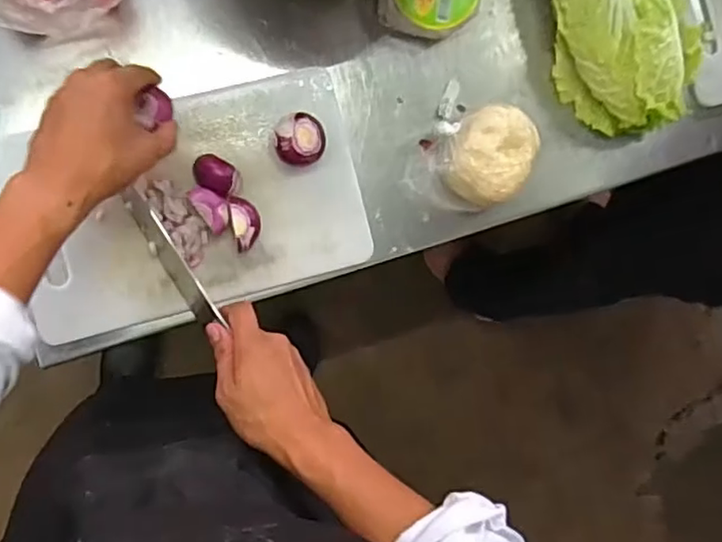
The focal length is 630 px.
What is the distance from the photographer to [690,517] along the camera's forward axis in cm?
174.0

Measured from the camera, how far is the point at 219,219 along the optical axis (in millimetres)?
566

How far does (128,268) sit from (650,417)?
1.487m

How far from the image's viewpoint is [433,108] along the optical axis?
660 millimetres

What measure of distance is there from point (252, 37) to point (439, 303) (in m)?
0.969

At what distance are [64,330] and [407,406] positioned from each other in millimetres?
1041

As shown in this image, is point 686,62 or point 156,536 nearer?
point 156,536

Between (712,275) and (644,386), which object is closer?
(712,275)

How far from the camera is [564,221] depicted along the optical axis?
145.9 centimetres

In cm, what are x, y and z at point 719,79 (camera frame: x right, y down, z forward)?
(38.8, -21.2, 75.3)

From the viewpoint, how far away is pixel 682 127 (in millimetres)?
735

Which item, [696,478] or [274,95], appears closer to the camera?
[274,95]

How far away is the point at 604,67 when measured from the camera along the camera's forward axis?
65.1 centimetres

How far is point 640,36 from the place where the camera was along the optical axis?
63.3 centimetres

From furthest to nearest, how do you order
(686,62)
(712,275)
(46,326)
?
(712,275)
(686,62)
(46,326)

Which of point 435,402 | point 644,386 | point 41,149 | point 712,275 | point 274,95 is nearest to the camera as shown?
point 41,149

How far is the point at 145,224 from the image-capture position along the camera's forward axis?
1.851ft

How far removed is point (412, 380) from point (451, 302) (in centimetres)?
20.1

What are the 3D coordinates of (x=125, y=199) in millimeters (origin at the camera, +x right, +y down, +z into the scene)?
(-220, -67, 563)

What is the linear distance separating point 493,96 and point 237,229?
0.304 m

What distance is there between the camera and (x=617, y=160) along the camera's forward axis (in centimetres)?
72.9

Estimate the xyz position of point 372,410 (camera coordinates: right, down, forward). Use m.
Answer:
(0.020, 0.317, 1.465)

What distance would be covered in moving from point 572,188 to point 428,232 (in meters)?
0.178
